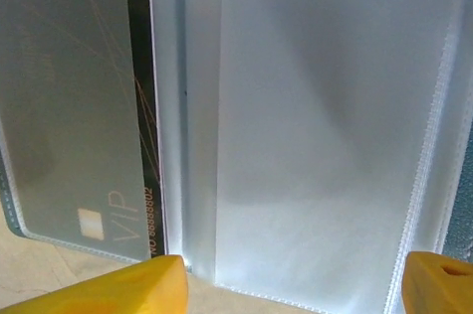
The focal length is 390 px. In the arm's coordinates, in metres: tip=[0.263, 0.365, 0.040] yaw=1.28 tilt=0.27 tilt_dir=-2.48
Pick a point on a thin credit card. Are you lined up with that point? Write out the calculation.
Thin credit card: pixel (65, 47)
Going straight down, the gripper lands at: (306, 236)
Offset right in the image ~ -0.063 m
Offset up in the image ~ 0.052 m
Image right, in the arm's axes = (cos(yaw), sin(yaw)) = (cos(1.28), sin(1.28)) = (0.287, 0.958)
Image up, in the arm's axes = (-sin(yaw), cos(yaw)) = (-0.958, 0.287)
Move = offset right * image right + offset up * image up = -0.063 * (0.287, 0.958) + 0.052 * (-0.958, 0.287) = (-0.068, -0.045) m
Target = tip + move = (0.263, 0.365) + (-0.068, -0.045) = (0.195, 0.320) m
Distance to move = sqrt((-0.068)**2 + (-0.045)**2) = 0.082 m
Lined up (within 0.02 m)? 0.082 >= 0.02, so no
